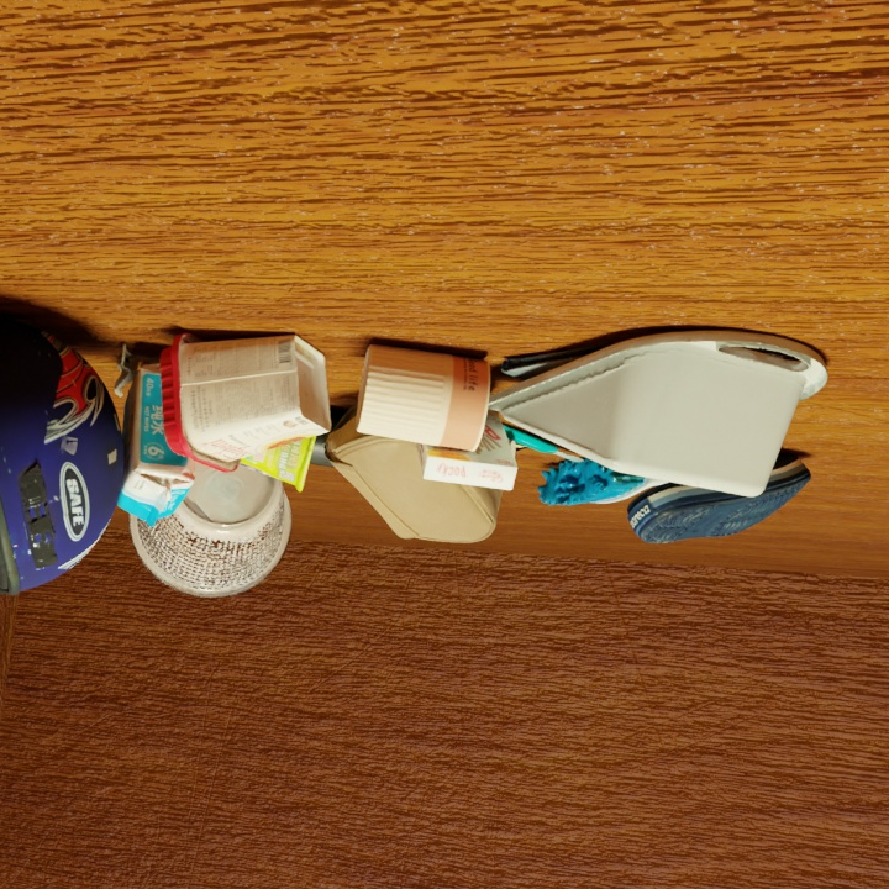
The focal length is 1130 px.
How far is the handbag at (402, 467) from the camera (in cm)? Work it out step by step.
Edges: (325, 438), (490, 535)
Physical size ≈ 21.0 cm
Apparent size = sqrt((490 - 325)^2 + (535 - 438)^2) = 191 px
Depth = focal length * physical size / apparent size = 1130 * 21.0 / 191 = 124.2 cm
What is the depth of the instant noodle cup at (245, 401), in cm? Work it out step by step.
Edges: (162, 401), (329, 401)
Physical size ≈ 15.0 cm
Apparent size = 329 - 162 = 167 px
Depth = focal length * physical size / apparent size = 1130 * 15.0 / 167 = 101.5 cm
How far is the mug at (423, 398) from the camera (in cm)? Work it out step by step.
Edges: (360, 388), (488, 408)
Physical size ≈ 11.5 cm
Apparent size = sqrt((488 - 360)^2 + (408 - 388)^2) = 130 px
Depth = focal length * physical size / apparent size = 1130 * 11.5 / 130 = 100.0 cm
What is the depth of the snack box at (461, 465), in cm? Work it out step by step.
Edges: (421, 451), (515, 451)
Physical size ≈ 8.9 cm
Apparent size = 515 - 421 = 94 px
Depth = focal length * physical size / apparent size = 1130 * 8.9 / 94 = 107.0 cm
